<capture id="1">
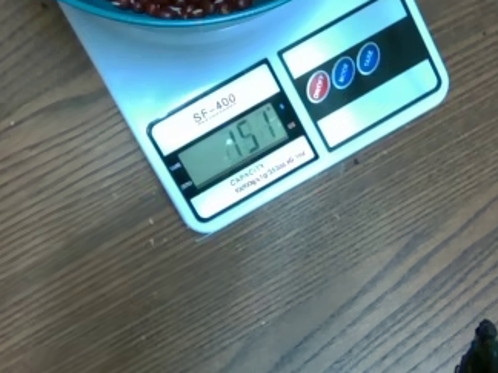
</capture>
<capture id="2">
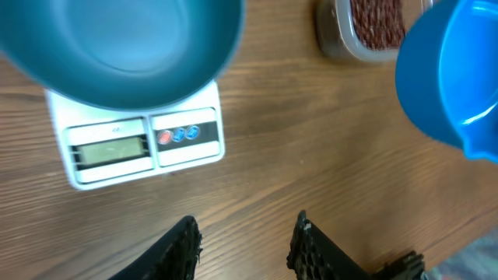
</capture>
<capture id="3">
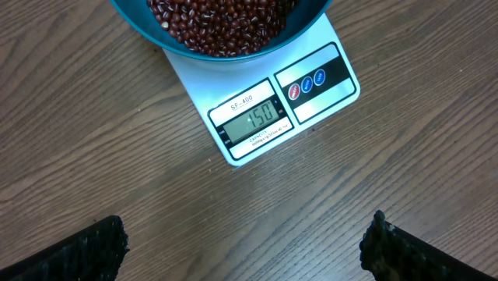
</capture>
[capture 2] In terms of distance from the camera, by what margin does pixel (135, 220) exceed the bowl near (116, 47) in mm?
The additional distance from the camera to pixel (135, 220), beyond the bowl near (116, 47), is 49 millimeters.
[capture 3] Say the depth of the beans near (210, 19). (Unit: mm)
The beans near (210, 19) appears at a camera distance of 202 millimeters.
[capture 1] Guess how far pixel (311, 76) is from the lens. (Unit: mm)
Measured from the camera, pixel (311, 76) is 244 millimeters away.
